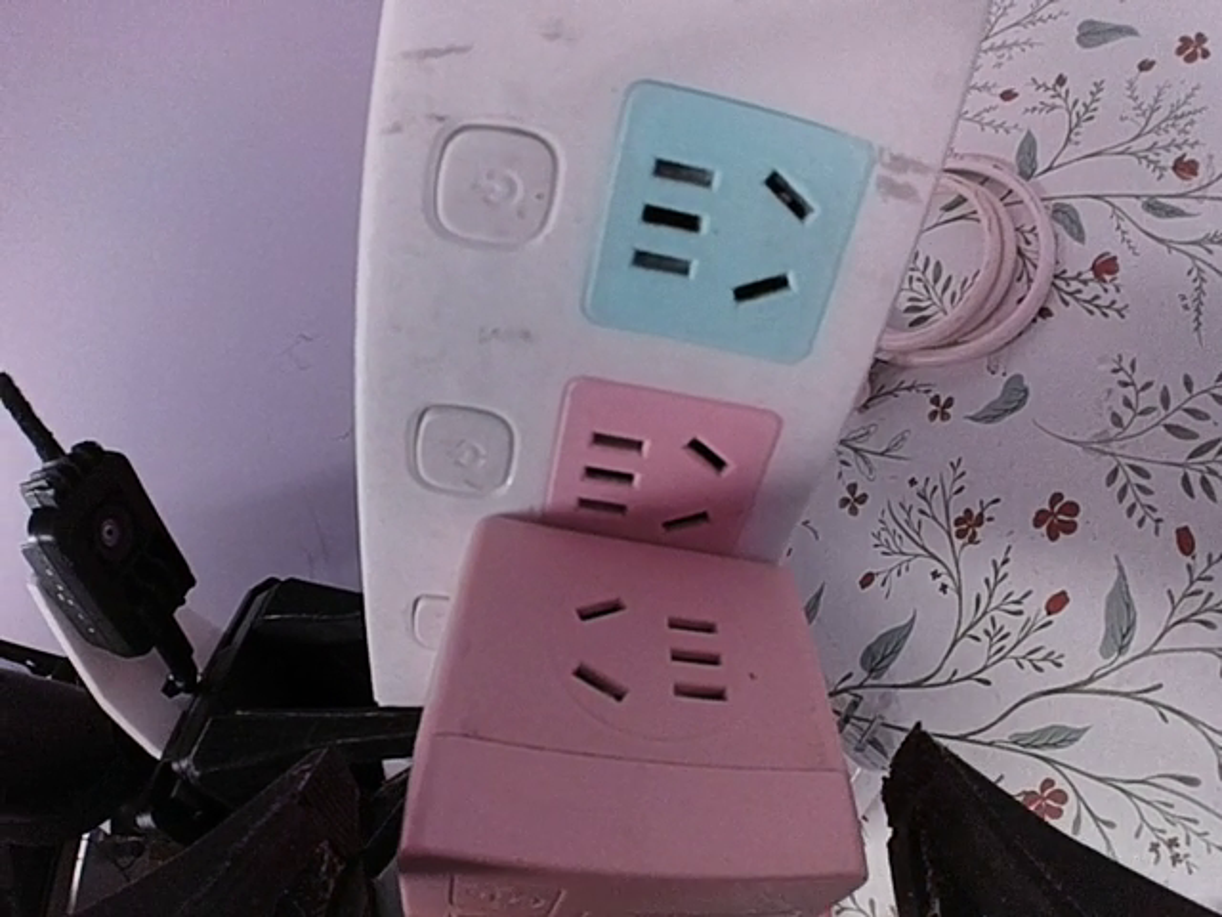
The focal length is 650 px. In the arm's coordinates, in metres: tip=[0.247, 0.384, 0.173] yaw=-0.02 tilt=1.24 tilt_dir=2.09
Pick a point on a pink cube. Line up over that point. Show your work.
Pink cube: pixel (631, 744)
Going straight down, the gripper lands at: (1028, 736)
Offset right in the image ≈ 0.021 m (measured parallel to the ground, though from here the point appears left of the landing spot)
Offset up in the image ≈ 0.005 m
Image right, in the arm's axes = (cos(yaw), sin(yaw)) = (cos(-0.02), sin(-0.02)) = (1.000, -0.020)
Image up, in the arm's axes = (-sin(yaw), cos(yaw)) = (0.020, 1.000)
Move = offset right × image right + offset up × image up = 0.021 × (1.000, -0.020) + 0.005 × (0.020, 1.000) = (0.021, 0.005) m
New position = tip + move = (0.247, 0.384) + (0.021, 0.005) = (0.268, 0.389) m
Distance to move = √(0.021² + 0.005²) = 0.022 m
Lined up before moving (within 0.02 m)? 0.022 ≥ 0.02, so no
